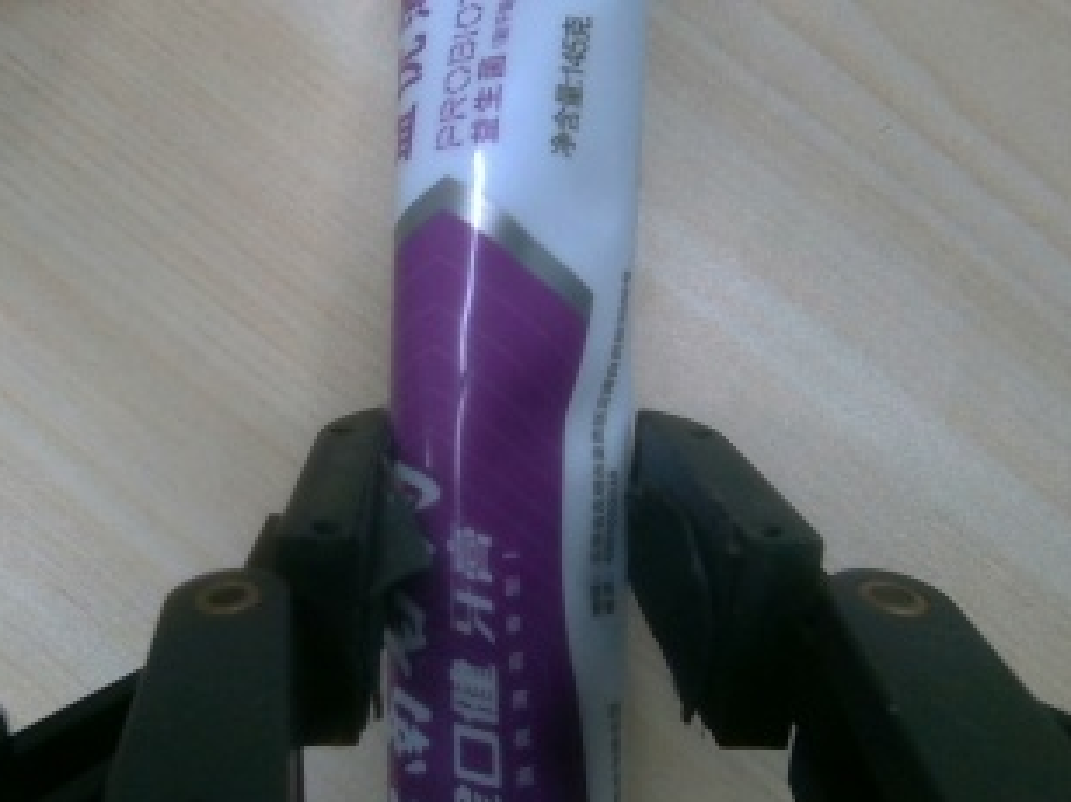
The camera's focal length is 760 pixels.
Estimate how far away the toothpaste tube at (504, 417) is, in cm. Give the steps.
Physical size ≈ 2.6 cm
Endpoints: (395, 415), (628, 420)
Size in pixels = √((628 - 395)² + (420 - 415)²) = 233 px
Depth = focal length × physical size / size in pixels = 760 × 2.6 / 233 = 8.5 cm
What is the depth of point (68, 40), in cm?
12.6
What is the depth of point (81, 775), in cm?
6.1
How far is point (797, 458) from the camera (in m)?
0.119
